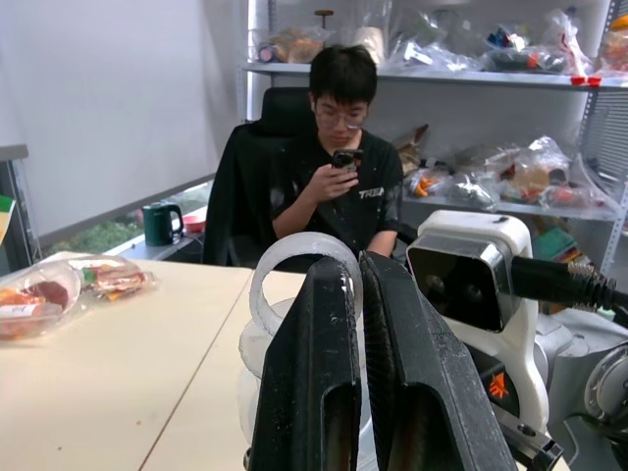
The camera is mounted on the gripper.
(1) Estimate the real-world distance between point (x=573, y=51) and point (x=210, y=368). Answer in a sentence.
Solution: The vector from point (x=573, y=51) to point (x=210, y=368) has a length of 152.5 cm.
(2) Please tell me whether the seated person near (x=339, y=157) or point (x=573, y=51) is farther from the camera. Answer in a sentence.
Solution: Between the seated person near (x=339, y=157) and point (x=573, y=51), the one lying at greater depth is point (x=573, y=51).
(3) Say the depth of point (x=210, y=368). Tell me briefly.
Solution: The depth of point (x=210, y=368) is 44.7 cm.
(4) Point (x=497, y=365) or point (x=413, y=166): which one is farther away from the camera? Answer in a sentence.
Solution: Checking point (x=497, y=365) against point (x=413, y=166), the farther from the camera turns out to be point (x=413, y=166).
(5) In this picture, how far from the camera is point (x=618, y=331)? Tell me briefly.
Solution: Point (x=618, y=331) has a depth from the camera of 22.3 cm.
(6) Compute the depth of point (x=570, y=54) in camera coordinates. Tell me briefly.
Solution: The camera sees point (x=570, y=54) at a depth of 129.5 cm.
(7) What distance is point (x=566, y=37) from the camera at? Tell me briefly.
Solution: Looking through the camera, point (x=566, y=37) is about 129.3 cm away.
